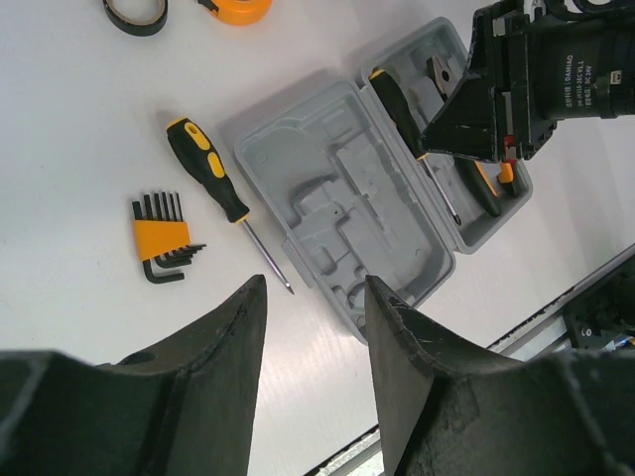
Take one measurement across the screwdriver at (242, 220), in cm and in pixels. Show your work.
True size ≈ 15.7 cm
Endpoints: (173, 121), (294, 293)
Size in pixels = √((294 - 173)² + (293 - 121)²) = 210 px
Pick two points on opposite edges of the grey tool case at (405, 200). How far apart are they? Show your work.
True size ≈ 20.0 cm
Endpoints: (335, 82), (450, 274)
Size in pixels = √((450 - 335)² + (274 - 82)²) = 224 px
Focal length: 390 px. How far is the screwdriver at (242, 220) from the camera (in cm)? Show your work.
Distance from the camera = focal length × true size / size in pixels = 390 × 15.7 / 210 = 29.2 cm
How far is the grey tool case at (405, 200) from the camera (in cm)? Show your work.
Distance from the camera = focal length × true size / size in pixels = 390 × 20.0 / 224 = 34.8 cm
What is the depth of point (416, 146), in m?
0.342
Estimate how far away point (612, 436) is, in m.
0.030
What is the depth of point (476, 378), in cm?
4.4
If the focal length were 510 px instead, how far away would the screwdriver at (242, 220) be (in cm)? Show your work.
Distance from the camera = focal length × true size / size in pixels = 510 × 15.7 / 210 = 38.1 cm
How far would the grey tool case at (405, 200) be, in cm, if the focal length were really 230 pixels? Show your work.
Distance from the camera = focal length × true size / size in pixels = 230 × 20.0 / 224 = 20.5 cm
